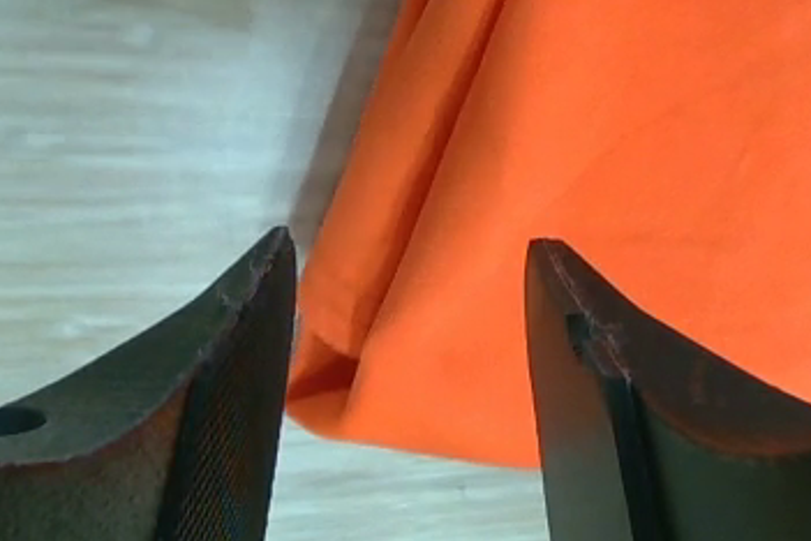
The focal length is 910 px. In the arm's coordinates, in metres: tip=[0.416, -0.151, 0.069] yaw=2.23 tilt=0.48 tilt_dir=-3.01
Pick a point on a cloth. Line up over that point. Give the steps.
Cloth: pixel (786, 19)
Spot straight below the gripper: (359, 128)
Error right in the image: about 0.095 m
Error up in the image: about 0.019 m
Image right, in the arm's axes = (cos(yaw), sin(yaw)) = (cos(2.23), sin(2.23)) = (-0.612, 0.790)
Image up, in the arm's axes = (-sin(yaw), cos(yaw)) = (-0.790, -0.612)
Move = error right * image right + error up * image up = 0.095 * (-0.612, 0.790) + 0.019 * (-0.790, -0.612) = (-0.073, 0.063) m
Target = tip + move = (0.416, -0.151) + (-0.073, 0.063) = (0.343, -0.088) m
Distance to move = sqrt((-0.073)^2 + 0.063^2) = 0.096 m
Lined up before moving (within 0.02 m)? 0.096 >= 0.02, so no
